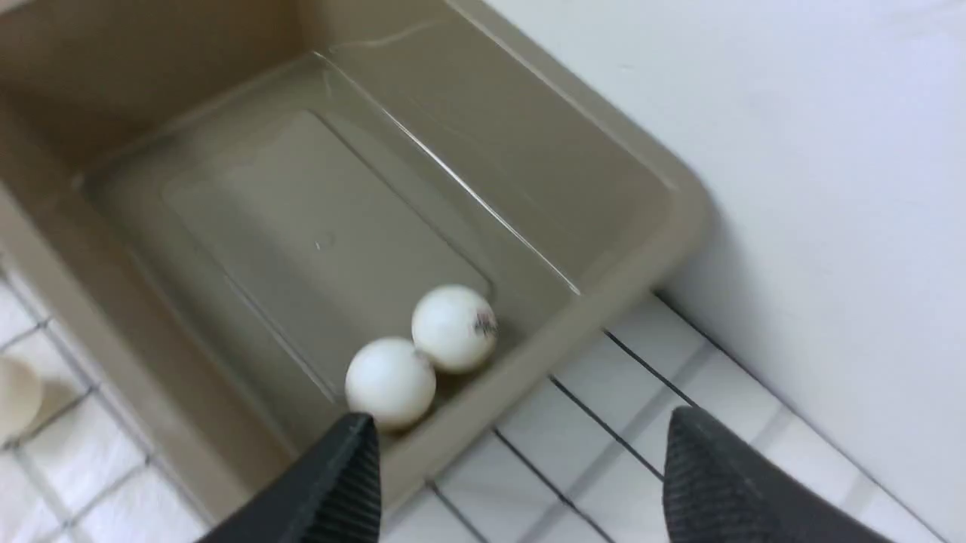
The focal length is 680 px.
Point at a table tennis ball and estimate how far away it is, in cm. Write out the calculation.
Location: (454, 319)
Edges: (425, 295), (484, 358)
Span in pixels = sqrt((484 - 425)**2 + (358 - 295)**2) = 86 px
True span ~ 4.1 cm
Depth = focal length * true span / span in pixels = 680 * 4.1 / 86 = 32.4 cm
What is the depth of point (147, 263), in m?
0.351
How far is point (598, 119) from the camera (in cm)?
30.2
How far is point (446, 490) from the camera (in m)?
0.312
